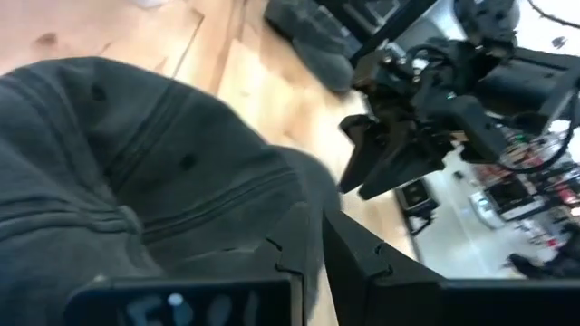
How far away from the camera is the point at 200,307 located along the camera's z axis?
0.035m

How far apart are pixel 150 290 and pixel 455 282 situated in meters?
0.037

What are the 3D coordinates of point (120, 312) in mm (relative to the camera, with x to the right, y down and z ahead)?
(-21, 18, 35)

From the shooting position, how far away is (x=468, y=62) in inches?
10.10

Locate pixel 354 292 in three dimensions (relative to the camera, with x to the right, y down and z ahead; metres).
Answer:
(0.015, 0.030, 0.069)

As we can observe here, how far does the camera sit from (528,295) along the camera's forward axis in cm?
3.6

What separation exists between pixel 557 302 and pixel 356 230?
48 mm

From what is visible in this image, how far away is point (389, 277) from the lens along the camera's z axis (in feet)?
0.188

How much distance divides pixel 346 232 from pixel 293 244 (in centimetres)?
1.7

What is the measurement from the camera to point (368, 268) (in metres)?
0.063

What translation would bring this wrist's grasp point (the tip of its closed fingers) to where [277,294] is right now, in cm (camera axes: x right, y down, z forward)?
(-1.2, -0.4, -7.5)

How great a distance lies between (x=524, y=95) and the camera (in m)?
0.225

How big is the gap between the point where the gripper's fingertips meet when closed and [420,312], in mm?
68

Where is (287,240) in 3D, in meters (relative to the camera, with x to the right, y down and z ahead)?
(-0.001, 0.019, 0.074)

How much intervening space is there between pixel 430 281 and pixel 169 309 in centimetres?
3.5

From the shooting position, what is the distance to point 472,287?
0.035 metres

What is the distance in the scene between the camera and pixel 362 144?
29.4 cm

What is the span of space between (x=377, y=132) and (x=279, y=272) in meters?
0.258

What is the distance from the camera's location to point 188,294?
0.113 ft
